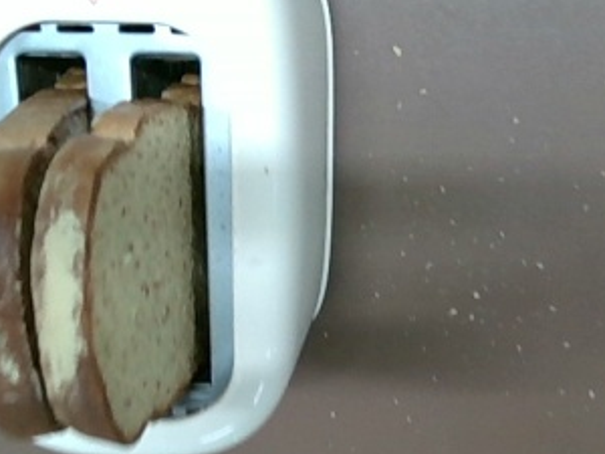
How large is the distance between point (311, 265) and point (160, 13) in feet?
0.46

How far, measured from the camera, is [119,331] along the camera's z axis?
248 millimetres

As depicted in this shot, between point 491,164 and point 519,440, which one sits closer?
point 491,164

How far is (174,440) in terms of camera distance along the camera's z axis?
314mm

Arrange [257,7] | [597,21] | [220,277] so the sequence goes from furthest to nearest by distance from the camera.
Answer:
[597,21] → [220,277] → [257,7]

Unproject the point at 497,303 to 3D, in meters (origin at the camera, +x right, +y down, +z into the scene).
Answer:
(0.115, 0.045, 0.453)

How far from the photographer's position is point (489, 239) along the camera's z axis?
0.45m

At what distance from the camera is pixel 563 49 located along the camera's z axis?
41.8 centimetres

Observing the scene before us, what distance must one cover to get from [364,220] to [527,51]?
0.431ft

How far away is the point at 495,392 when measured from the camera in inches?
18.29

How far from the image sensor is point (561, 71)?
0.42m

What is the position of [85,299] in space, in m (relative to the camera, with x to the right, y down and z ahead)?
(-0.061, 0.021, 0.228)

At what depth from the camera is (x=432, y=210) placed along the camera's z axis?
1.462 ft

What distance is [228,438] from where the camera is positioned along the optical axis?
0.32m

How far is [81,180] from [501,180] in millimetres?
272

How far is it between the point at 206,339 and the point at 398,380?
0.19 metres

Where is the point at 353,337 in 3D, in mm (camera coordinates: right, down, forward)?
(32, 67, 467)

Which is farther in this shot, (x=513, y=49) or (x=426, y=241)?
(x=426, y=241)

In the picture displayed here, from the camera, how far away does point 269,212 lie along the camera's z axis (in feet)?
0.96

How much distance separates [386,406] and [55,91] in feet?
0.91

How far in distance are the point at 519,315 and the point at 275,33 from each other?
0.25 m

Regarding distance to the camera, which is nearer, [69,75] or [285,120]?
[285,120]

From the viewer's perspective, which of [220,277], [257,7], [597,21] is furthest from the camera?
[597,21]
